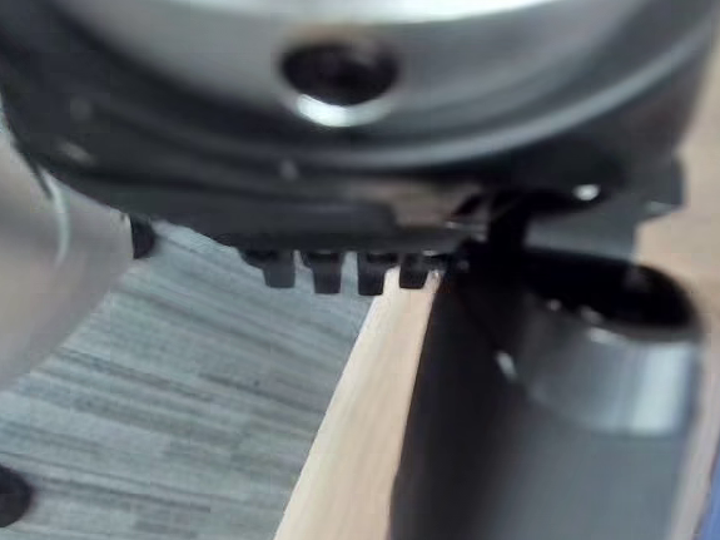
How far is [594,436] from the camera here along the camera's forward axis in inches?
1.63

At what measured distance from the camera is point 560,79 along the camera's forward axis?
53 mm

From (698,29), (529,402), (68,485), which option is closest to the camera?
(529,402)

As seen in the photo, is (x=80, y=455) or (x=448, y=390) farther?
(x=80, y=455)

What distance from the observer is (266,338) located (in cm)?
60.7

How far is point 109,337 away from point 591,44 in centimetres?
61.7

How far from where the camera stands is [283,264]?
12.3 centimetres

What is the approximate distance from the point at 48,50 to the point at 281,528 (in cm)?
79.0

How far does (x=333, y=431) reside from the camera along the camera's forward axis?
25.92 inches

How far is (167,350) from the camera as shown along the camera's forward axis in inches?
21.69

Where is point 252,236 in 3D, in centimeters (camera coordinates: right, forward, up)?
(-2.0, 7.1, 0.6)

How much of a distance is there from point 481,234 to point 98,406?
0.635 meters

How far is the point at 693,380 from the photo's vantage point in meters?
0.041

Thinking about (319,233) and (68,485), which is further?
(68,485)

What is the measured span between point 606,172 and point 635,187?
0.012 metres

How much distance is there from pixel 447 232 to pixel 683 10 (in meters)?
0.051

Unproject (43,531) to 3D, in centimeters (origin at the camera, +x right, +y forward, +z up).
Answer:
(-45.1, 50.8, -37.2)

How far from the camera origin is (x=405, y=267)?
11.0cm

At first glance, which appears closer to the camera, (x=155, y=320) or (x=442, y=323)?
(x=442, y=323)

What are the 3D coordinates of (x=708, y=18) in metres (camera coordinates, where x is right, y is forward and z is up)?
(0.069, 0.074, 0.050)

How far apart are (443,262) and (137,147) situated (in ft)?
0.168

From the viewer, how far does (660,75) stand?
0.057 meters

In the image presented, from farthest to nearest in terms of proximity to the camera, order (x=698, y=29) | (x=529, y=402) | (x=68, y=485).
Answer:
(x=68, y=485)
(x=698, y=29)
(x=529, y=402)
